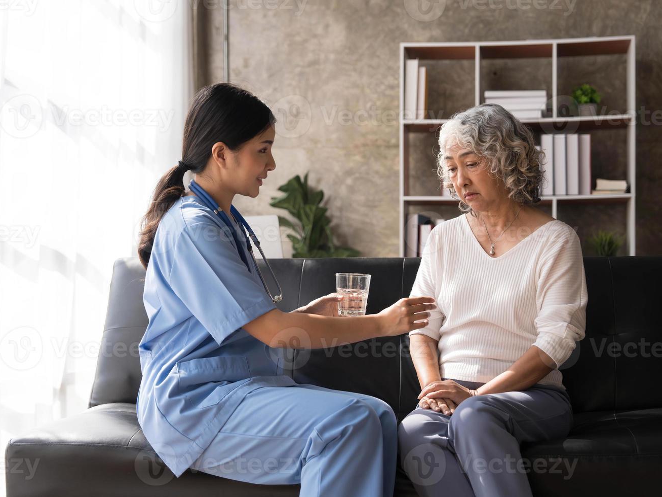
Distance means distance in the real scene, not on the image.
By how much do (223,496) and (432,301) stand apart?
71cm

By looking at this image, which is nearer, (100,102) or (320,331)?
(320,331)

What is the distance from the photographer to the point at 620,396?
2065 mm

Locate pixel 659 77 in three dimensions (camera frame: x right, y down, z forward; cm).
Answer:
(197, -103, 392)

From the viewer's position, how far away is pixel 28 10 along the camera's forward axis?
252cm

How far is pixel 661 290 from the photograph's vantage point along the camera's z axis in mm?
2117

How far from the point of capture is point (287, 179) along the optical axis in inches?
166

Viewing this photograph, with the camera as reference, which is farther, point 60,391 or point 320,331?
point 60,391

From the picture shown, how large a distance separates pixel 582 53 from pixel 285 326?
321 centimetres

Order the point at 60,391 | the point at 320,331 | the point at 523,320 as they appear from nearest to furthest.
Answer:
the point at 320,331 → the point at 523,320 → the point at 60,391

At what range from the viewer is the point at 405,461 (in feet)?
5.17

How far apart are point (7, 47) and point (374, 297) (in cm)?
166

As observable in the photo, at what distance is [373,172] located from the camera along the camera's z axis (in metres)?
4.16

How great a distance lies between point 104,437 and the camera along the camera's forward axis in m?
1.72

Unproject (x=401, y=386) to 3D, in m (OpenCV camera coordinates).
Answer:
(0.23, 0.45, 2.12)

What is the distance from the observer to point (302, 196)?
161 inches

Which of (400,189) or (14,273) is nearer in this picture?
(14,273)

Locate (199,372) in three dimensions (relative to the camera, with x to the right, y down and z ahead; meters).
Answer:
(-0.31, 0.29, 1.51)

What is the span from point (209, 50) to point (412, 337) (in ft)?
9.87

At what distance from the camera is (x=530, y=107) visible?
3700mm

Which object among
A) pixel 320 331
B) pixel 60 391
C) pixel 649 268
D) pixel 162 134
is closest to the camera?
pixel 320 331

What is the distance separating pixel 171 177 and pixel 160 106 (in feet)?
6.60

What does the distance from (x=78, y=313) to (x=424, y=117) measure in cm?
218
